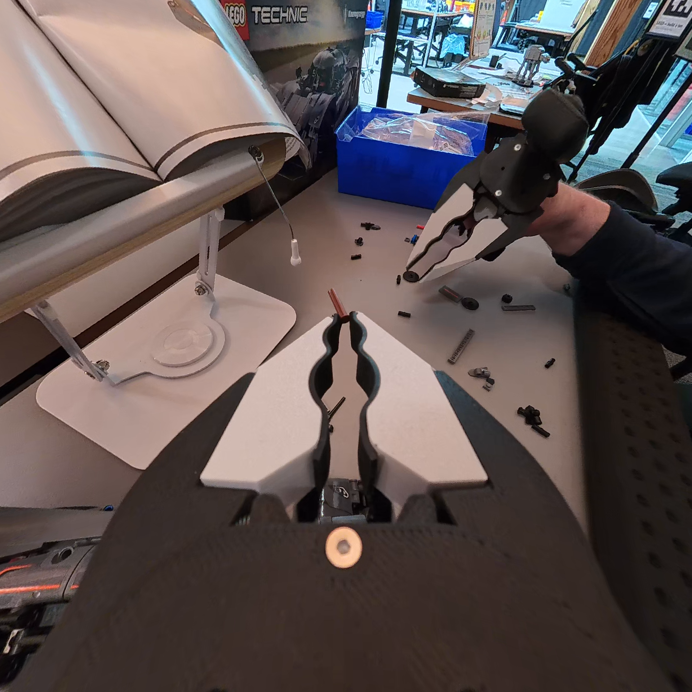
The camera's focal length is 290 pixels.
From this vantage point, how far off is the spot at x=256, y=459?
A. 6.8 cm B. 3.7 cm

A

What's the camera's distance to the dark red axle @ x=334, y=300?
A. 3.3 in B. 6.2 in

B

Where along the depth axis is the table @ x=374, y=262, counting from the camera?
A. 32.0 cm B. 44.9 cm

B

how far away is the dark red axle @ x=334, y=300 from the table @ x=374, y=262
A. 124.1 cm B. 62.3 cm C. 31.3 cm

C

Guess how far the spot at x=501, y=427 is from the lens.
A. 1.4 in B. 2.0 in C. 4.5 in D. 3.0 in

D

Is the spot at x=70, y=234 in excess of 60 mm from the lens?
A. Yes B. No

A

